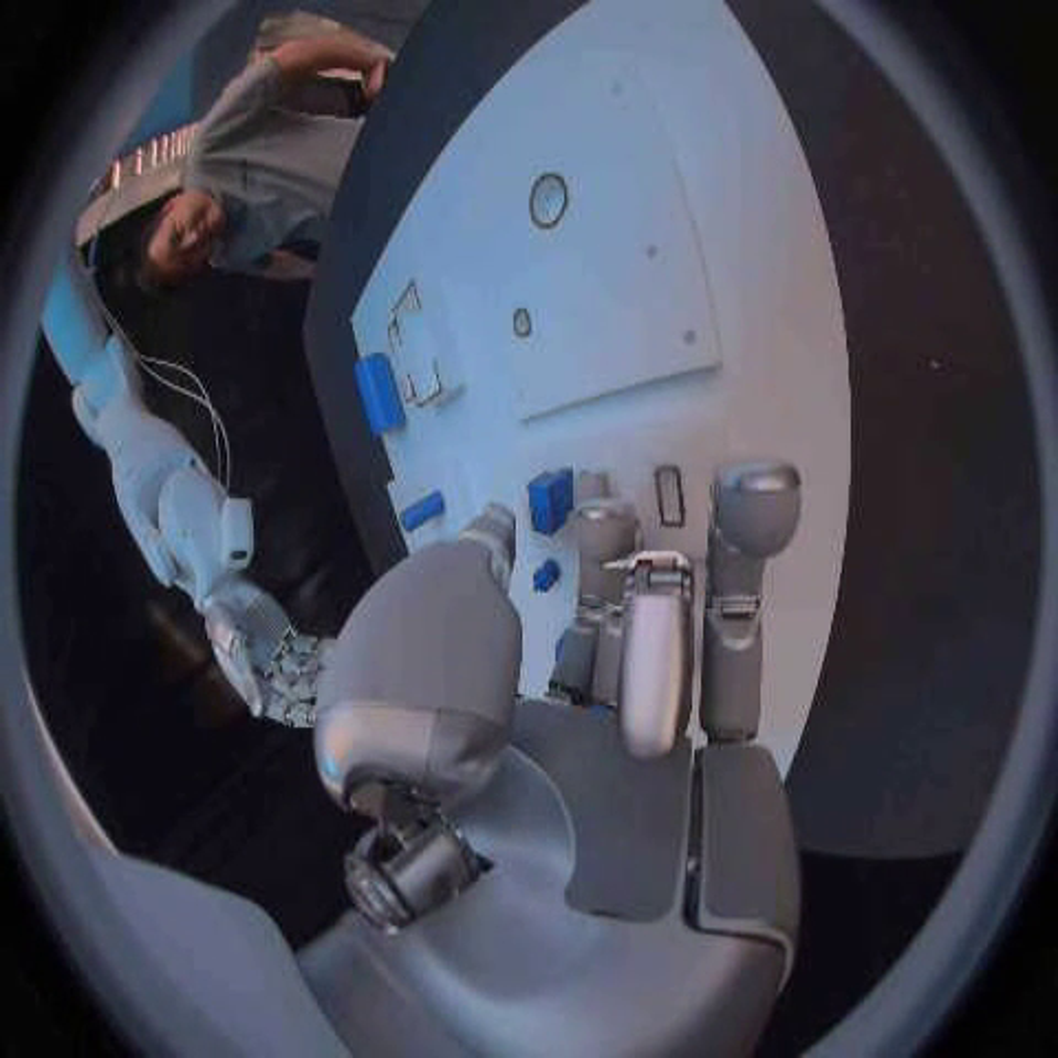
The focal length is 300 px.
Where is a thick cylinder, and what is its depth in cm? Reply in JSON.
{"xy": [378, 395], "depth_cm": 23.5}
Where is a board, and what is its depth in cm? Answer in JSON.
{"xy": [640, 245], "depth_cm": 9.6}
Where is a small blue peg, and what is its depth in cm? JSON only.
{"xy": [547, 499], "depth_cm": 14.0}
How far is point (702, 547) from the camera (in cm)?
12.4
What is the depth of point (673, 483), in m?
0.124
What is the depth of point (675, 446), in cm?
12.0
